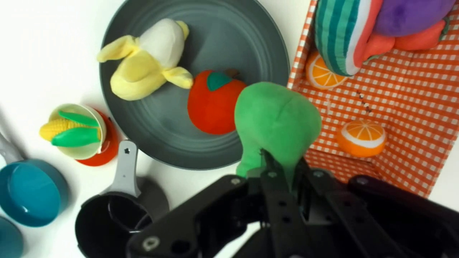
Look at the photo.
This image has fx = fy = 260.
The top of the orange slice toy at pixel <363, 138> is six centimetres above the table.
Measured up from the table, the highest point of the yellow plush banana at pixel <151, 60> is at nine centimetres.
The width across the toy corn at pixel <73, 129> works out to five centimetres.
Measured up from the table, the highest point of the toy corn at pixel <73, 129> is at seven centimetres.
